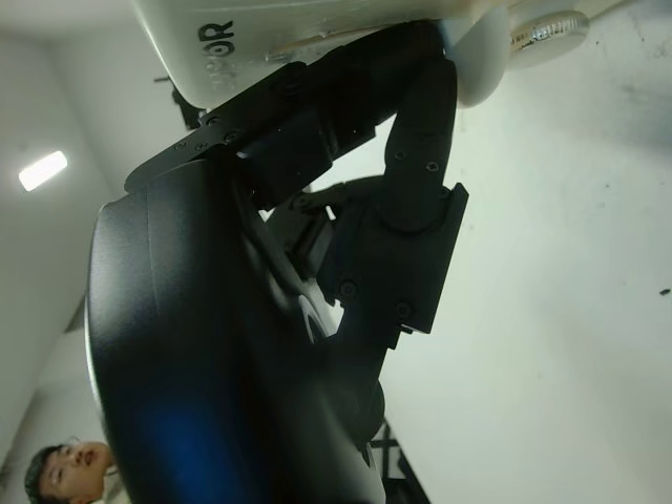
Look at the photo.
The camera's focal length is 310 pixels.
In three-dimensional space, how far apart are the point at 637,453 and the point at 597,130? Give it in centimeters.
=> 14.3
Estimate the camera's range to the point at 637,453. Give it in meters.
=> 0.133
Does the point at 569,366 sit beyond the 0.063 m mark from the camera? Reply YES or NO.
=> YES
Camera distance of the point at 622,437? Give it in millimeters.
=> 138
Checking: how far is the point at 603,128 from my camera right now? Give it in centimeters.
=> 11.0
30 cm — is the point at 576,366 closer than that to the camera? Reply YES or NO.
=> YES
